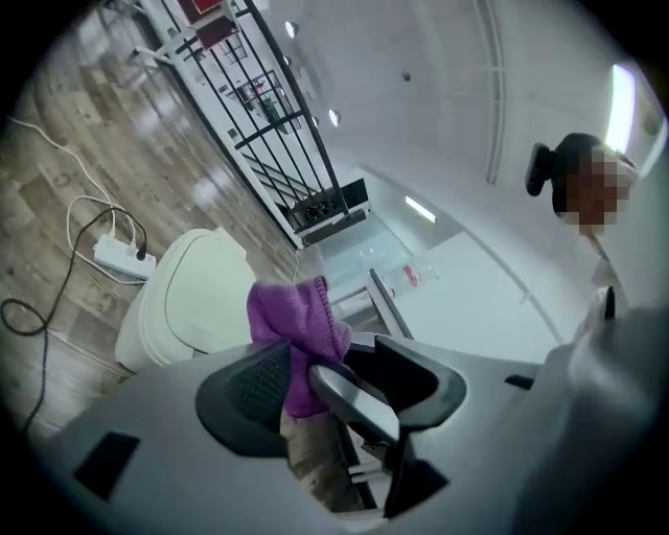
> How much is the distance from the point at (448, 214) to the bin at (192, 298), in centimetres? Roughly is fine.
247cm.
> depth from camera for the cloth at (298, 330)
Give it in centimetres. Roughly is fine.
9cm.
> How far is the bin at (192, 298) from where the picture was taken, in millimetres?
182mm.
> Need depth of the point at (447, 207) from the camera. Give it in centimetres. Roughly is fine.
188cm.
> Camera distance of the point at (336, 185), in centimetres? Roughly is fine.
209cm.
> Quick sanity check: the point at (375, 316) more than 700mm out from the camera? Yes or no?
Yes.
